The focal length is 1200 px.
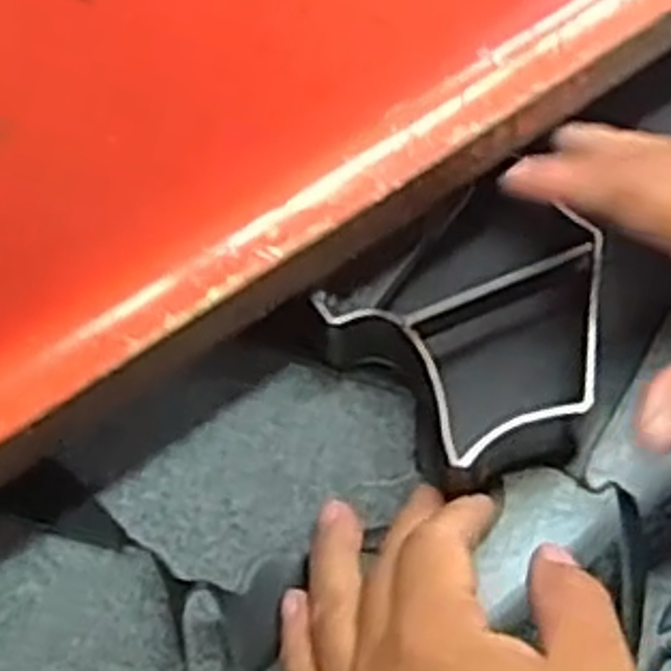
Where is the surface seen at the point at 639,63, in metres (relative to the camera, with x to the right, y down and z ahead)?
(0.123, -0.110, 0.478)

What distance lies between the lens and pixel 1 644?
41.4 centimetres

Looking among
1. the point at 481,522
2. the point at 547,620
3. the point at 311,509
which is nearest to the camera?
the point at 547,620

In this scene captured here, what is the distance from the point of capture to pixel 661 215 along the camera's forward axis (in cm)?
41.7

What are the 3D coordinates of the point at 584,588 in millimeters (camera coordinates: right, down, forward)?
(74, 74, 365)

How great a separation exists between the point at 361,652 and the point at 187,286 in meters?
0.132

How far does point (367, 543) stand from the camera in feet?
1.398

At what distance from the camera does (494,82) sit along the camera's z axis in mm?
446

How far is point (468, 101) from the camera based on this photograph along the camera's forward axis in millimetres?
443

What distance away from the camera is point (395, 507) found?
43.3 cm

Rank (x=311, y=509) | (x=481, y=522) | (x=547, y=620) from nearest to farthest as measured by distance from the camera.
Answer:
(x=547, y=620) < (x=481, y=522) < (x=311, y=509)

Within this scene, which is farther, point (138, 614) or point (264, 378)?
point (264, 378)

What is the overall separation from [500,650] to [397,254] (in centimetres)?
17.0

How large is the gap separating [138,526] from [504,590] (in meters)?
0.130

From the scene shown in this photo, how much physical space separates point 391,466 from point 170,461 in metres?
0.081

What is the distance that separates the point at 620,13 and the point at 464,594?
24.3 centimetres

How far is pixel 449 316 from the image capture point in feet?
1.439

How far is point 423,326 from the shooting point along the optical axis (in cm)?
43.6

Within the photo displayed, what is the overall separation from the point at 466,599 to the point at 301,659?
6.7 cm

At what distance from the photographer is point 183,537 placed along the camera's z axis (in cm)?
43.1

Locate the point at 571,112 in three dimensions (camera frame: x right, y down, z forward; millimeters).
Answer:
(94, -89, 472)

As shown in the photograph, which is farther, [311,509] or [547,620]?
[311,509]

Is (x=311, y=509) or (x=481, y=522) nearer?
(x=481, y=522)
